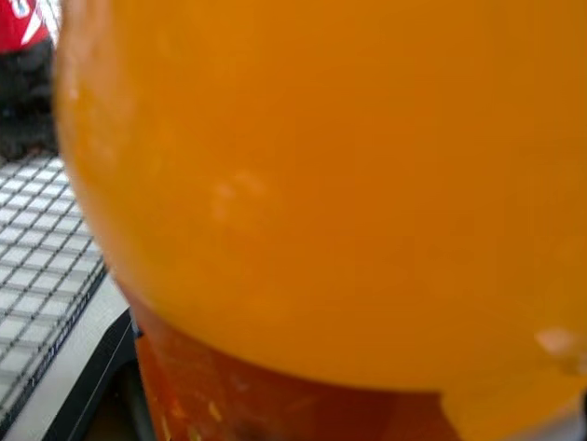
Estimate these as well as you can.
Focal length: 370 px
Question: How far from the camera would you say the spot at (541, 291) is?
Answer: 81 millimetres.

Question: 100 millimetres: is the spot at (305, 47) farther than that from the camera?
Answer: No.

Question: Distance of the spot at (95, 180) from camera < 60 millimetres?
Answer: No.

